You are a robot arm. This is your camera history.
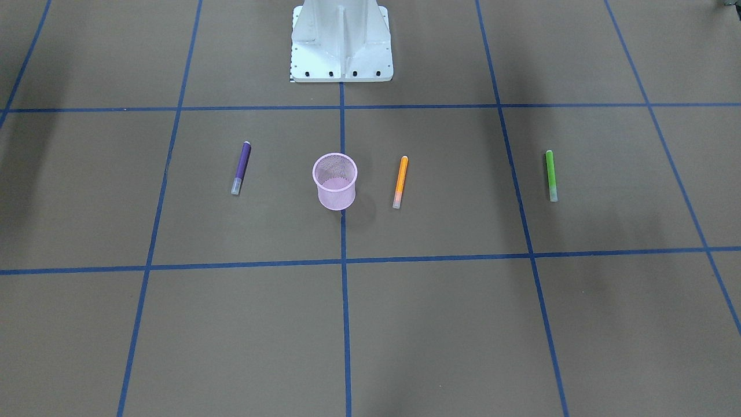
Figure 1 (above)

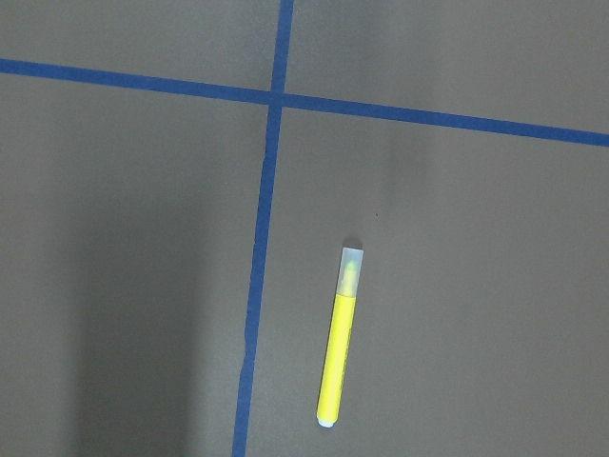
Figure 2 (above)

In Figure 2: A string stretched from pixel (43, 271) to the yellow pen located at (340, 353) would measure 22.7 centimetres.
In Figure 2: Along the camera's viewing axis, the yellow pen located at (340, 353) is 33.6 centimetres out.
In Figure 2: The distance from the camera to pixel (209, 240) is 32.7 centimetres.
